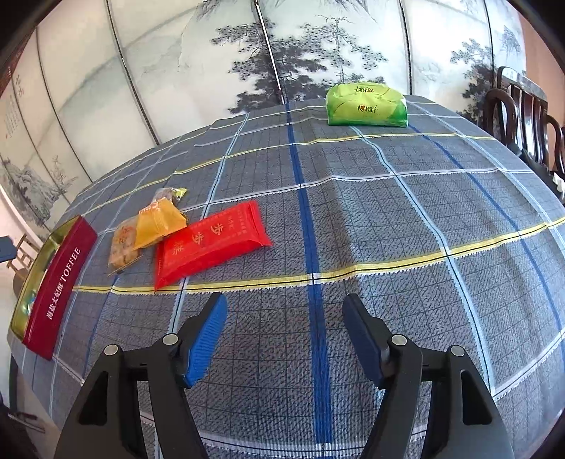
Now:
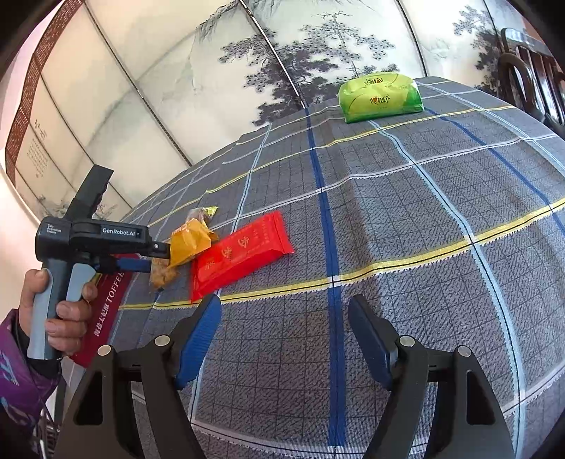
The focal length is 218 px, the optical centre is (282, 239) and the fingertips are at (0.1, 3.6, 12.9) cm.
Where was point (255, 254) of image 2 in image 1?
[231, 243]
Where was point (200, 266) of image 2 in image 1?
[166, 250]
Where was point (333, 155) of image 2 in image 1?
[314, 153]
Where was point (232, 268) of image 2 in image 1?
[204, 255]
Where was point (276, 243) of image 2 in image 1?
[253, 234]
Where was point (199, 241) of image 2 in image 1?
[171, 222]
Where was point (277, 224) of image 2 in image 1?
[253, 214]
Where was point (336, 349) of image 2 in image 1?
[318, 347]
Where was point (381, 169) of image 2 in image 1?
[363, 175]
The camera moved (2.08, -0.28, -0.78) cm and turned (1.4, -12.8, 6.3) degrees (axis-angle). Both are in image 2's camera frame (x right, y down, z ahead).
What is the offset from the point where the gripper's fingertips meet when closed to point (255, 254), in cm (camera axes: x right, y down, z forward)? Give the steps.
Match in image 1: (231, 243)
Lens distortion: small
With the camera's turn undone = (231, 243) rotated by (-1.4, 12.8, -6.3) degrees = (281, 251)
Shift in x = 281 − 255 = 26 px
Pixels from centre = 281 − 282 = -1 px
Depth = (focal length × move right − pixels from centre × move ahead) ÷ shift = (218 × 2.08 − (-1) × (-0.78)) ÷ 26 = (453.44 − 0.78) ÷ 26 = 452.66 ÷ 26 = 17.4 cm
Right of the camera = (x − centre x) × depth ÷ focal length = (255 − 282) × 17.4 ÷ 218 = -2.2 cm
Down from the camera = (y − centre y) × depth ÷ focal length = (254 − 239) × 17.4 ÷ 218 = 1.2 cm
From the fingertips = (right, down, depth) − fingertips = (-2.2, 1.2, 17.4) − (0.1, 3.6, 12.9) = (-2.3, -2.4, 4.5) cm
Between the fingers? no
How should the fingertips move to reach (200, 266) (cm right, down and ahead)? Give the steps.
Match in image 1: (166, 250)
Lens distortion: too large to triangulate
Estimated depth ≈ 20.6 cm
Right of the camera ≈ -8.3 cm
Down from the camera ≈ 2.7 cm
From the fingertips = (right, down, depth) − fingertips = (-8.3, 2.7, 20.6) − (0.1, 3.6, 12.9) = (-8.4, -0.9, 7.7) cm
Between the fingers? no
